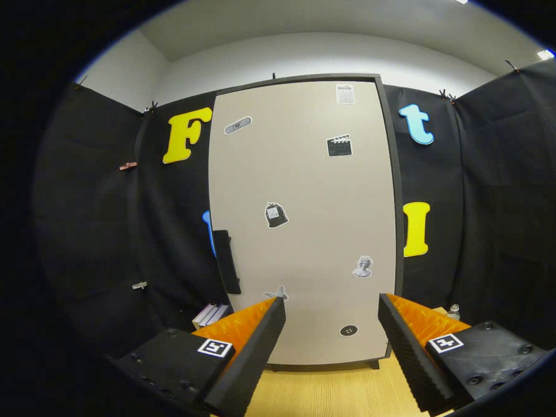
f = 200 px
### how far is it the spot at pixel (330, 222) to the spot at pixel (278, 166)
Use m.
0.155 meters

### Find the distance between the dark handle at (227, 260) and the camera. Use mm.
408 millimeters

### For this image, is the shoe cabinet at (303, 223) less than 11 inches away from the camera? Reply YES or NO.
NO

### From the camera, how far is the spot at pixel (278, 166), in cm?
38.3 centimeters

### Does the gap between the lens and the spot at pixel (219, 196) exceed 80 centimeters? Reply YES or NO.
NO

